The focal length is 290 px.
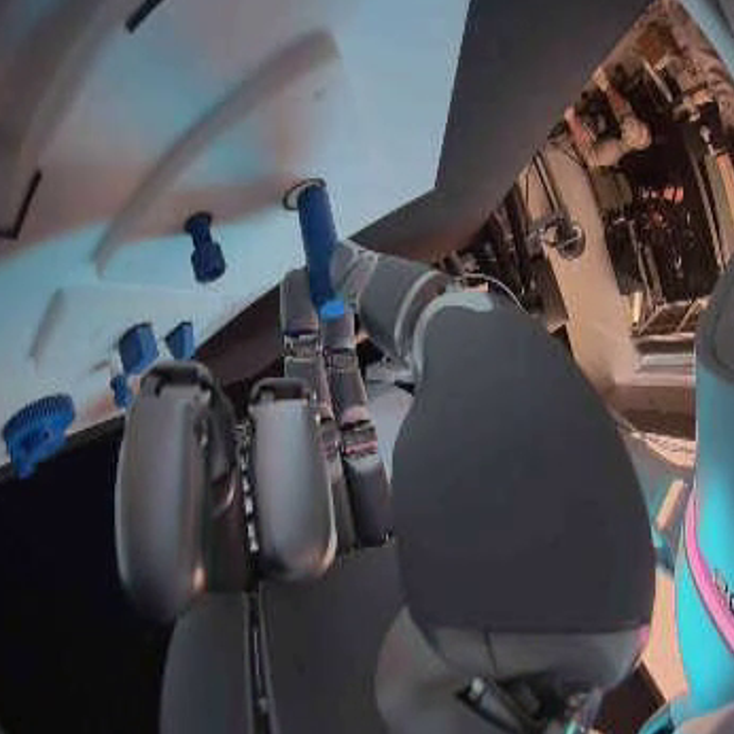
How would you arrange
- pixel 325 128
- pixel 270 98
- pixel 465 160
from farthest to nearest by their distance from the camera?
pixel 465 160
pixel 325 128
pixel 270 98

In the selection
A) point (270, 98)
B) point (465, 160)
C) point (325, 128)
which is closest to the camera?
point (270, 98)

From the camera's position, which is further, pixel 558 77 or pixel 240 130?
pixel 558 77

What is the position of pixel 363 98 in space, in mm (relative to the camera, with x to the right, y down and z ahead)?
(-4, -86, 97)

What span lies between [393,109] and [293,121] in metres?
0.048

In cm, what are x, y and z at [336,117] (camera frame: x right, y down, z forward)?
(-1.4, -8.0, 9.9)

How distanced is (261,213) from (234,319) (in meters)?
0.158

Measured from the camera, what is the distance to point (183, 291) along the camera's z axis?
5.80 inches

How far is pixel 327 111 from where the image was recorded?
3.70 inches

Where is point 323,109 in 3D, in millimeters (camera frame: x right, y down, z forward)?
(-18, -77, 92)

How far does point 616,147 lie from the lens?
52.92 inches

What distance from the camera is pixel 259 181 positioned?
0.107 m

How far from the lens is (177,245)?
0.108 metres

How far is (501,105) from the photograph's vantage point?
0.134m

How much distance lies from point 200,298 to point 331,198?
0.318ft

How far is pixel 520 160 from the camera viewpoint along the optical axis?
0.772ft

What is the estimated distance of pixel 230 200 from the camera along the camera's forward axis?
10.6 centimetres

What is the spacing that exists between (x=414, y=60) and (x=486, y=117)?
8.6cm

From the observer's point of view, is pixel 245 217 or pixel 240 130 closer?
pixel 240 130

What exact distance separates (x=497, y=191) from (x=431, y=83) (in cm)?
26.1

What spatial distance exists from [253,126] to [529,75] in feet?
0.476

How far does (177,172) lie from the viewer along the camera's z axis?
0.076 metres
